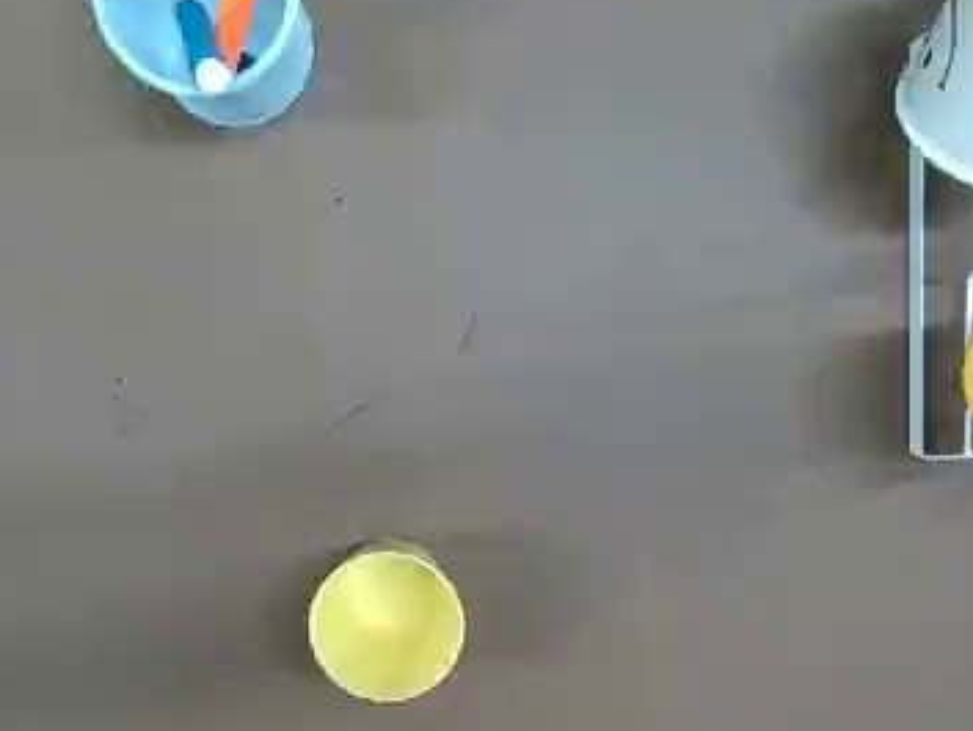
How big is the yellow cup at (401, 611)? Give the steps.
True size ≈ 7.9 cm
Edge pixels: (331, 682), (442, 570)
Size in the image = √((442 − 331)² + (682 − 570)²) = 158 px
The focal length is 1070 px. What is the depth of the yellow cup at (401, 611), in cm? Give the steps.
Depth = focal length × true size ÷ size in the image = 1070 × 7.9 ÷ 158 = 53.5 cm
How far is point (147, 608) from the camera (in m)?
0.606
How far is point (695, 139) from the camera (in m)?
0.566
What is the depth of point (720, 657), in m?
0.614
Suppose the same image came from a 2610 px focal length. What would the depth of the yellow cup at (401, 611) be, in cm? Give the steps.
Depth = focal length × true size ÷ size in the image = 2610 × 7.9 ÷ 158 = 130.5 cm
